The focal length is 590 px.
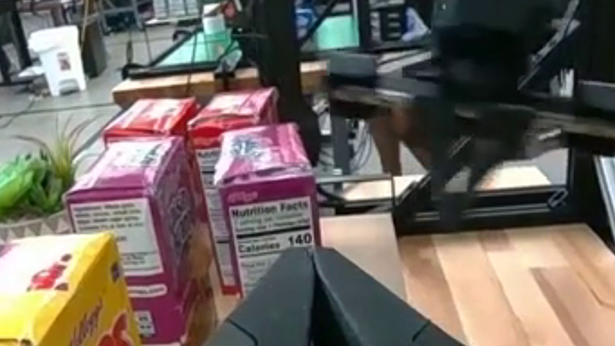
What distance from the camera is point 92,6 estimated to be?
523.8 centimetres

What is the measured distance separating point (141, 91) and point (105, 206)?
1.608 m

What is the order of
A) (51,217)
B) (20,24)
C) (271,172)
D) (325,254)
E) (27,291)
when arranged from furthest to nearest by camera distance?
(20,24) > (51,217) > (271,172) > (27,291) > (325,254)

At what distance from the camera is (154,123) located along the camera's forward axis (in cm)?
35.7

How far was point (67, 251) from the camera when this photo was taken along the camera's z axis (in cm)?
20.3

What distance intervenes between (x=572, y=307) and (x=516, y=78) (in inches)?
12.81

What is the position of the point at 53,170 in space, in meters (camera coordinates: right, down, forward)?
(-0.286, -0.003, 0.634)

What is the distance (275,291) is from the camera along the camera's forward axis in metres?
0.084

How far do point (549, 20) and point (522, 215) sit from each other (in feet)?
1.492

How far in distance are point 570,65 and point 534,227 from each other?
0.653ft

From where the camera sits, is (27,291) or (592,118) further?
(592,118)

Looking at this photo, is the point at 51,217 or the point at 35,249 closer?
the point at 35,249

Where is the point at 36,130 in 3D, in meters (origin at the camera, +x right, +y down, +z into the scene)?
(-2.152, -0.337, 4.479)

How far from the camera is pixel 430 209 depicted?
2.490 feet

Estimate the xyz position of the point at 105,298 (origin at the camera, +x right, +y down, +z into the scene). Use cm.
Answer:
(-7.3, 4.5, 20.5)

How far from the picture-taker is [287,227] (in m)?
0.263

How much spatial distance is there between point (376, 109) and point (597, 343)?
32.4 centimetres

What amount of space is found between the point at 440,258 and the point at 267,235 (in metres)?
0.461

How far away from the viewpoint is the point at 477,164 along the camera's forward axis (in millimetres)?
347

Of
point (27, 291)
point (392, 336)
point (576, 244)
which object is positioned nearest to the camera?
point (392, 336)

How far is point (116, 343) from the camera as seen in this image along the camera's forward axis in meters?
0.212

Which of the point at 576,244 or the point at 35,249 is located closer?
the point at 35,249

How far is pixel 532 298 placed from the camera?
602 mm
